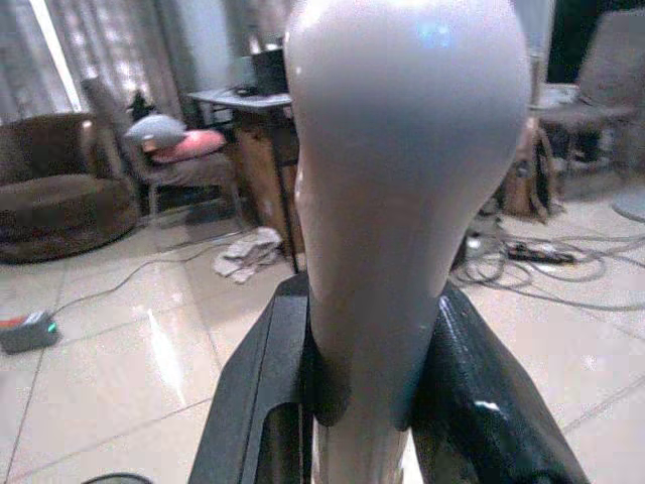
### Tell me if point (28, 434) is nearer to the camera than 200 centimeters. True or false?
True

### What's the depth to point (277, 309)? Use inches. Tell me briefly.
In this image, the depth of point (277, 309) is roughly 3.0 inches.

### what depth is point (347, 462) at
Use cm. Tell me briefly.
Point (347, 462) lies at roughly 8.4 centimeters from the camera.

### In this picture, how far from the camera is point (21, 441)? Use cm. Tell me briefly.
The estimated depth of point (21, 441) from the camera is 103.9 centimeters.

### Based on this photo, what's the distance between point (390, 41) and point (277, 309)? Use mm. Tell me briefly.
The 3D distance between point (390, 41) and point (277, 309) comes to 47 millimeters.

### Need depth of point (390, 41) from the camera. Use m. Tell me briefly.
Seen from the camera, point (390, 41) lies at a depth of 0.055 meters.

